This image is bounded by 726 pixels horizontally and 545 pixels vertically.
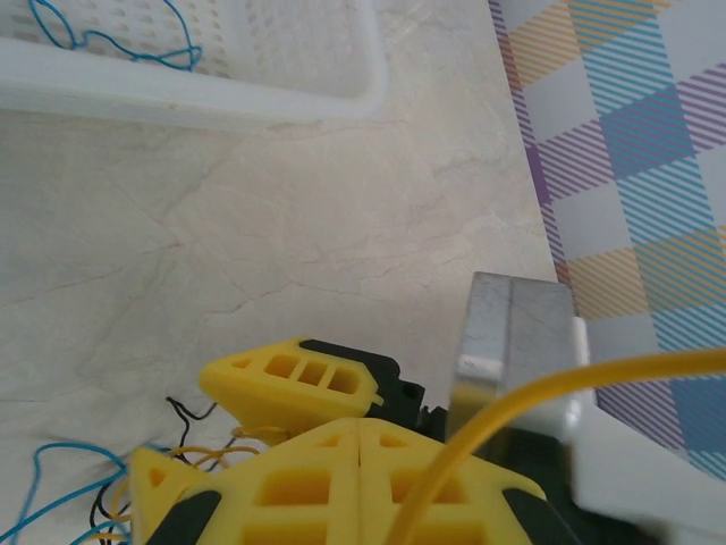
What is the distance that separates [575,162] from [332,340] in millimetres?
472

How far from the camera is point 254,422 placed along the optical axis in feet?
0.54

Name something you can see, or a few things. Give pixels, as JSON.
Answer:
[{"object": "yellow cable", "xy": [534, 397]}]

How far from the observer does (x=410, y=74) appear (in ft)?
1.50

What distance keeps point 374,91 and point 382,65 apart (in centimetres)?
2.1

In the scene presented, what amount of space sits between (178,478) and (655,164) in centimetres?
62.2

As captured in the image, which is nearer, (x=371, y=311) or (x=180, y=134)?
(x=180, y=134)

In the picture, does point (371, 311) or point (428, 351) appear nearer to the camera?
point (371, 311)

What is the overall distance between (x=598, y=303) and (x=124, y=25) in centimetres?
61.4

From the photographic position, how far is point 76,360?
0.22 m

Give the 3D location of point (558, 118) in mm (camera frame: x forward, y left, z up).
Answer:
(623, -284, 218)

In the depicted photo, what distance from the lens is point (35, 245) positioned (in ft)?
0.73

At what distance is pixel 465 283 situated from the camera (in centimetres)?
44.8

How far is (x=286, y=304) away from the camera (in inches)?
12.21

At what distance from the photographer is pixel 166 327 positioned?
256 millimetres

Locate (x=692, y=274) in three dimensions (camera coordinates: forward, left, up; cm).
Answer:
(52.6, -40.1, 0.0)

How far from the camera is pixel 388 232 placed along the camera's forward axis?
0.39 metres

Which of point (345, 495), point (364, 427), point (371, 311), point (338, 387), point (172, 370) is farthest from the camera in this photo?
point (371, 311)
